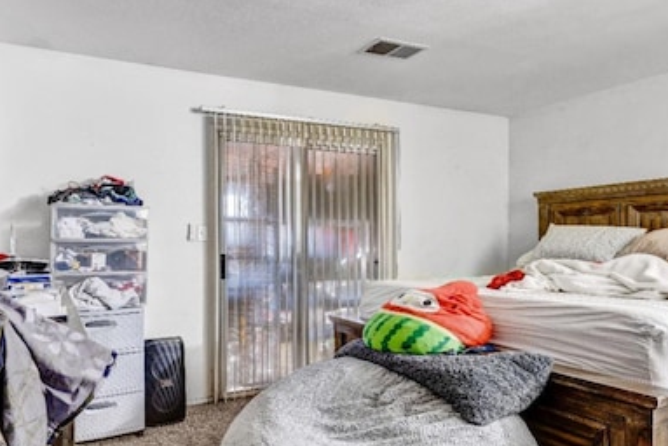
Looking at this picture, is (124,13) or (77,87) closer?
(124,13)

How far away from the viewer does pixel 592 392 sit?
71.0 inches

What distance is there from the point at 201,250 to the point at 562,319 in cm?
222

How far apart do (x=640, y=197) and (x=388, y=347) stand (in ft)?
8.50

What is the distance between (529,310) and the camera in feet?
7.16

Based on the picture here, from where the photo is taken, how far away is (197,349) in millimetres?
3318

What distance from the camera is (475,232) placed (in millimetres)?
4677

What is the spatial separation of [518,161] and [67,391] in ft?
15.3

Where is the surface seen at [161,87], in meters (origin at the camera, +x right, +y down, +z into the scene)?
(-1.15, -0.89, 3.27)

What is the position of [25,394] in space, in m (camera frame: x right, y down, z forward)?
(-0.35, 0.19, 0.53)

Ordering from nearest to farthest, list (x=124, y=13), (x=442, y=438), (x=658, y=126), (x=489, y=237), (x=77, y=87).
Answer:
(x=442, y=438) → (x=124, y=13) → (x=77, y=87) → (x=658, y=126) → (x=489, y=237)

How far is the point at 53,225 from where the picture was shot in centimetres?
268

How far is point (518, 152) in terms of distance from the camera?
4.79 m

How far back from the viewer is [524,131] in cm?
474

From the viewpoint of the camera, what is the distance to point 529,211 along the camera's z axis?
184 inches

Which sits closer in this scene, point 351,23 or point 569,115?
point 351,23

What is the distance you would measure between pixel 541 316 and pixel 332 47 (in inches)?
73.9

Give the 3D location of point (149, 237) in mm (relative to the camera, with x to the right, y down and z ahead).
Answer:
(-1213, 99, 3195)

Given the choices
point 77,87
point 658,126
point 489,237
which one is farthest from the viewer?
point 489,237

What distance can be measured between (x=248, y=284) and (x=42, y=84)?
181 cm

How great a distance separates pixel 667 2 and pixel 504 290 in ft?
5.15

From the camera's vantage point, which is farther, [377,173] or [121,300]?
[377,173]

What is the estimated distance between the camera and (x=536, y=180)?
4.62 meters
